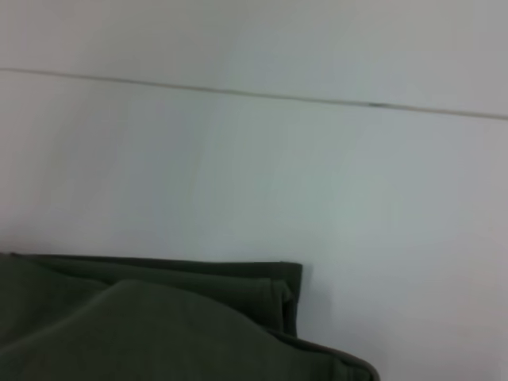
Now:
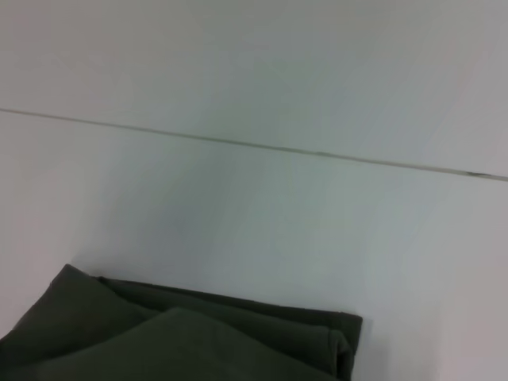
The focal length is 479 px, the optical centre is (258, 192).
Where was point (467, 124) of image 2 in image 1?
[370, 57]
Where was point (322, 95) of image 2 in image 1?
[227, 31]
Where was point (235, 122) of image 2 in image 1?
[134, 62]
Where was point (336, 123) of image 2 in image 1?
[241, 60]
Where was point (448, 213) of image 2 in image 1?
[352, 146]
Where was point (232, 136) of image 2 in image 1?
[132, 78]
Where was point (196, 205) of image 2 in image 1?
[96, 154]
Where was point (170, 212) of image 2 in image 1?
[66, 162]
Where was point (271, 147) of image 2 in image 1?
[174, 87]
